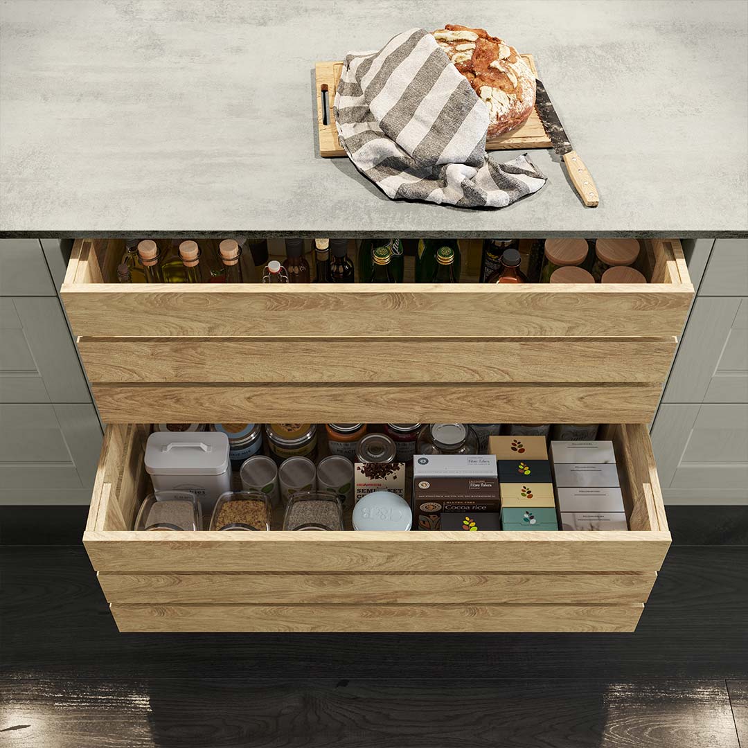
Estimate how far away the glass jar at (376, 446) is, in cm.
163.3
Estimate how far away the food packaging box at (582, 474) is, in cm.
155.1
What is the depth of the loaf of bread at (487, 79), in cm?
135.8
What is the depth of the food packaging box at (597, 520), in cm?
151.3
